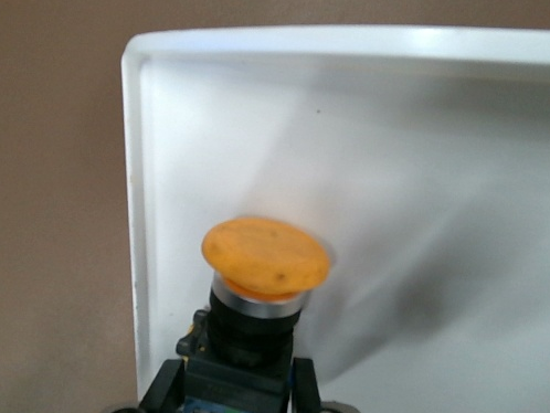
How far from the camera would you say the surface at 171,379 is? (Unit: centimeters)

The camera is 13.7 centimeters from the surface at 171,379.

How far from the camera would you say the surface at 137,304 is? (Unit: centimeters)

The camera is 16.0 centimeters from the surface at 137,304.

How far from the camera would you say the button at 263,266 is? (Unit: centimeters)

The camera is 12.8 centimeters from the button at 263,266.

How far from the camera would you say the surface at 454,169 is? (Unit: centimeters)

The camera is 14.1 centimeters from the surface at 454,169.

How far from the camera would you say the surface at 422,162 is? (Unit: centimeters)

The camera is 14.2 centimeters from the surface at 422,162.

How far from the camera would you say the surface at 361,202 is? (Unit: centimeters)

The camera is 14.8 centimeters from the surface at 361,202.

